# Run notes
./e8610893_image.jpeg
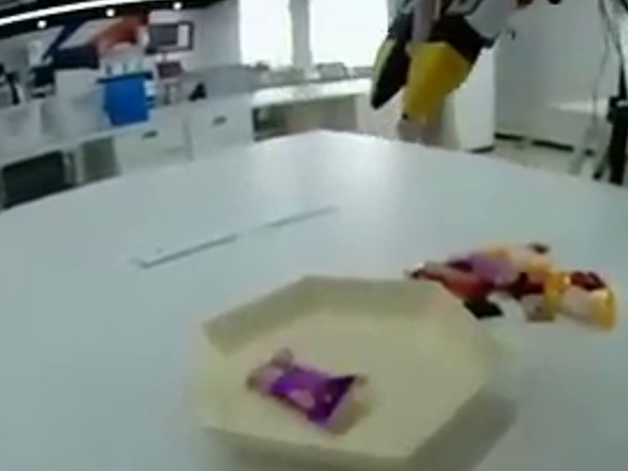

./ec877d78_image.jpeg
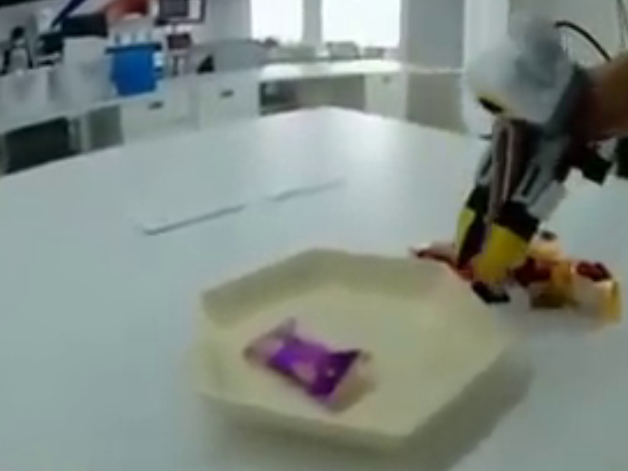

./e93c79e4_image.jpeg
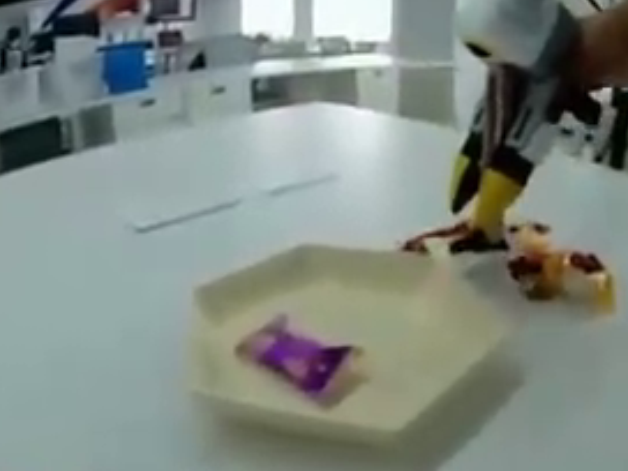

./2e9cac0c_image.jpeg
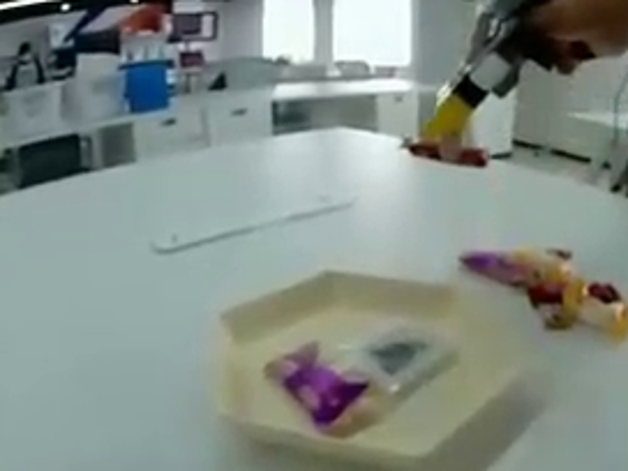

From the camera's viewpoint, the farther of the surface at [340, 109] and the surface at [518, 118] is the surface at [518, 118].
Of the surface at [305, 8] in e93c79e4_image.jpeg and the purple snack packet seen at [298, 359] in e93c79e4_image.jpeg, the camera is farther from the surface at [305, 8] in e93c79e4_image.jpeg.
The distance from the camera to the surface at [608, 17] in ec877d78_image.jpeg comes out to 382cm.
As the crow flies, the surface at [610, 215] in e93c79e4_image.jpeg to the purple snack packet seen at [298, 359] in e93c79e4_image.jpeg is 49cm.
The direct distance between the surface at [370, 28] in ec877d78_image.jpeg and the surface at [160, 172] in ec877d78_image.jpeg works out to 505cm.
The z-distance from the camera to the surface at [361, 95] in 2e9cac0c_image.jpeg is 323cm.
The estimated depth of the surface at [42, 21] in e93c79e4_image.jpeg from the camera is 552cm.
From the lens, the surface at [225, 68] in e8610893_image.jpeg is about 392cm away.
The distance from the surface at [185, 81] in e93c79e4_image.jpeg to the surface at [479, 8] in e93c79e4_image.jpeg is 244cm.
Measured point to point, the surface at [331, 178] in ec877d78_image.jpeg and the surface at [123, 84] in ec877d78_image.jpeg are 208cm apart.
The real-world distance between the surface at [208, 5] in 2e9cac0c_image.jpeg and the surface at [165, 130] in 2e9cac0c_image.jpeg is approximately 432cm.
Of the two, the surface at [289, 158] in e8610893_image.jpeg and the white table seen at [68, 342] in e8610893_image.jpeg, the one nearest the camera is the white table seen at [68, 342] in e8610893_image.jpeg.
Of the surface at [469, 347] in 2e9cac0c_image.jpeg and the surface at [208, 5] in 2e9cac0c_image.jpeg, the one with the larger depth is the surface at [208, 5] in 2e9cac0c_image.jpeg.
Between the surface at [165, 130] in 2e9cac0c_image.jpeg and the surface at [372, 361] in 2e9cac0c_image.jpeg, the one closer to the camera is the surface at [372, 361] in 2e9cac0c_image.jpeg.
